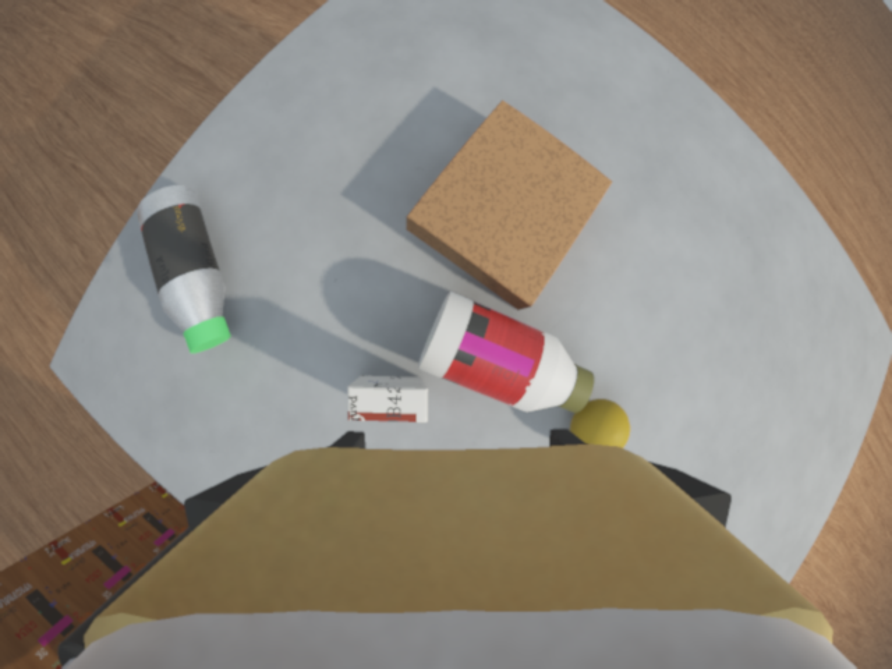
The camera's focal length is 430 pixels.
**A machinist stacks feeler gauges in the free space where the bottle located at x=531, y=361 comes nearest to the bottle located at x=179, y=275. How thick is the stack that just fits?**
0.125 m

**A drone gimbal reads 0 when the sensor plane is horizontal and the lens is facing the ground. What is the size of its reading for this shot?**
6 deg

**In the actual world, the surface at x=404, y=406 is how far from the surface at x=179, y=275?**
0.162 m

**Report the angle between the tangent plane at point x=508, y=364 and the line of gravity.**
82 deg

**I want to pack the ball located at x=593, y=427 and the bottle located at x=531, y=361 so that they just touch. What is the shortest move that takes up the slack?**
0.005 m

